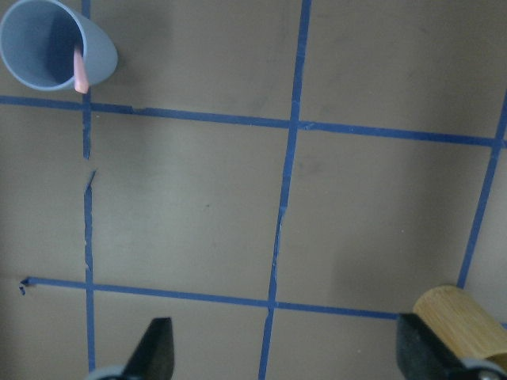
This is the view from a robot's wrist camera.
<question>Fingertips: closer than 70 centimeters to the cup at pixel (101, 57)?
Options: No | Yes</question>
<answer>Yes</answer>
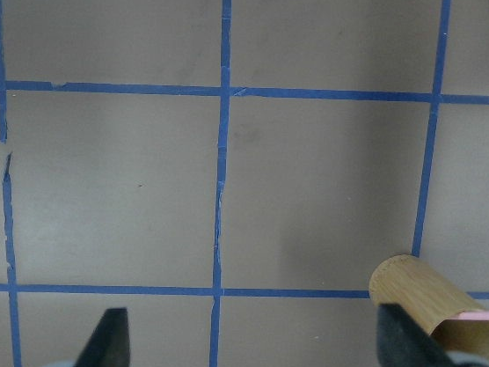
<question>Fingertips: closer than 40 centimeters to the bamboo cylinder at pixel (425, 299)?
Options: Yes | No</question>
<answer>Yes</answer>
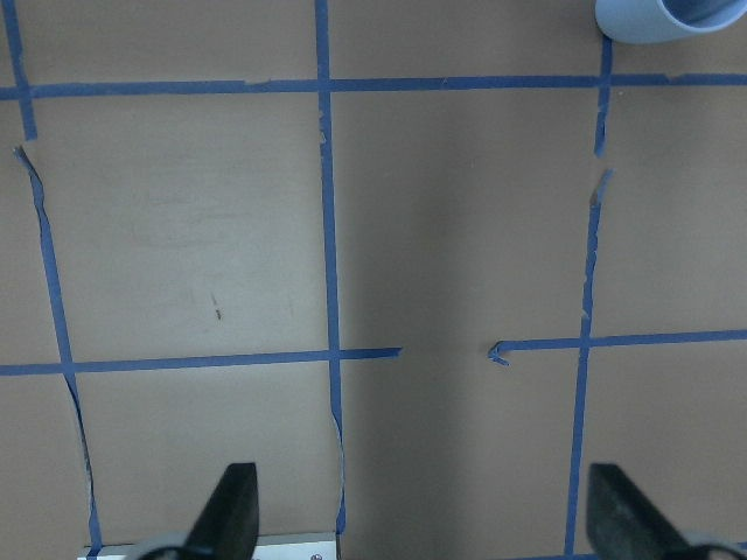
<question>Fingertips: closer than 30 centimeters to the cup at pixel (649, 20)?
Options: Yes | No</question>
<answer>No</answer>
